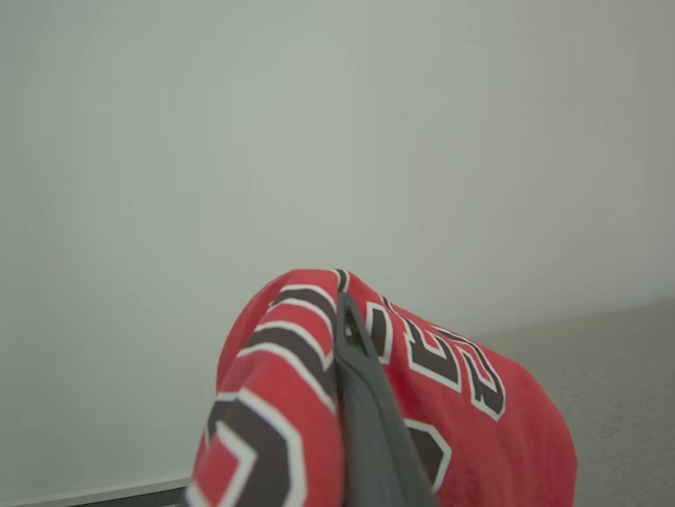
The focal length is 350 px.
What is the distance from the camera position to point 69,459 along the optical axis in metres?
0.627

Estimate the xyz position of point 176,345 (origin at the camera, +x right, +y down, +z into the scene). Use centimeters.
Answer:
(-30.3, 17.2, 62.4)

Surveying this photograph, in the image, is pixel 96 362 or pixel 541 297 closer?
pixel 96 362

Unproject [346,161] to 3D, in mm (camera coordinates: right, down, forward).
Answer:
(13, -160, 615)

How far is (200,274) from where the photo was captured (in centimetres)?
60.9

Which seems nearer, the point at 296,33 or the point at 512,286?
the point at 296,33

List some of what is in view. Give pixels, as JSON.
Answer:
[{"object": "jersey", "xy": [278, 410]}]

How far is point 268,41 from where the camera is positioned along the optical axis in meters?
0.565

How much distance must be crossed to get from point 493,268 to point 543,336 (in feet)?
0.669

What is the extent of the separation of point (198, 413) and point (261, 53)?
664mm

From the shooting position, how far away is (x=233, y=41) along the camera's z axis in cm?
55.6

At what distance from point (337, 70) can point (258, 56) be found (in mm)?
129

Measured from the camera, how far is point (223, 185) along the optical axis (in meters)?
0.591

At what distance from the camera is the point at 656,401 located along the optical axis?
33.4 centimetres

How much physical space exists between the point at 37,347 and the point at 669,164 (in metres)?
1.289

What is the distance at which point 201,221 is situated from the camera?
59.4 cm

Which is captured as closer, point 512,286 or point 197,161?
point 197,161

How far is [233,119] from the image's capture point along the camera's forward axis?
22.70 inches
